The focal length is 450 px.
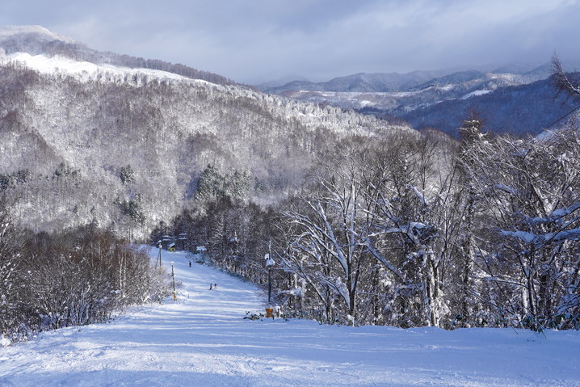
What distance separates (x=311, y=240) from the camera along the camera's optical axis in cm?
1773

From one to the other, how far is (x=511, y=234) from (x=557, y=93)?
2.55 metres

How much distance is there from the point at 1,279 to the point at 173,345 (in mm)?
15602

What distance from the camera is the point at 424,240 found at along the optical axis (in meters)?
11.9

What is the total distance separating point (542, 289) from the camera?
409 inches

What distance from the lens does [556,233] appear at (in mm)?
7278

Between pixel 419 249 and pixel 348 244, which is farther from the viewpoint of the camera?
pixel 348 244

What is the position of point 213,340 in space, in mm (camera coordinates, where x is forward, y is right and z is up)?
(7446, -1324, -2535)

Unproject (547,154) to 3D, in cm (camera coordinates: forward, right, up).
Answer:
(1180, 605, 85)

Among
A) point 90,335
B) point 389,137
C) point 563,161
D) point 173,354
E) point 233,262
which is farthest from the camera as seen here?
point 233,262

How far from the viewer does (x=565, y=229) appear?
332 inches

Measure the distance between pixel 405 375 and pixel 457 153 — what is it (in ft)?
34.5

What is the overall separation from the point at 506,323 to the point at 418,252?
3.11 m

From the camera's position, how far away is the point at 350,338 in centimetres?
675

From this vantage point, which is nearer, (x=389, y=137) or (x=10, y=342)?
(x=10, y=342)

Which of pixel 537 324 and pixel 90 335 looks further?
pixel 90 335

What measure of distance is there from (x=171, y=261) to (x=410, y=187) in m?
57.5

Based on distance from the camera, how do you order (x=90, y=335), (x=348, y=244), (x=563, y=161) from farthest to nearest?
1. (x=348, y=244)
2. (x=563, y=161)
3. (x=90, y=335)

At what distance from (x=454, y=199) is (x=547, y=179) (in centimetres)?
212

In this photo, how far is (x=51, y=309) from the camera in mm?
25409

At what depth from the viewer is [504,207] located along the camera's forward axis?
1171 cm

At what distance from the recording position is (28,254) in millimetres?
29626

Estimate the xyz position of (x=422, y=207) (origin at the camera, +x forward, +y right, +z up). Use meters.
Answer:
(13.19, 3.60, -0.45)
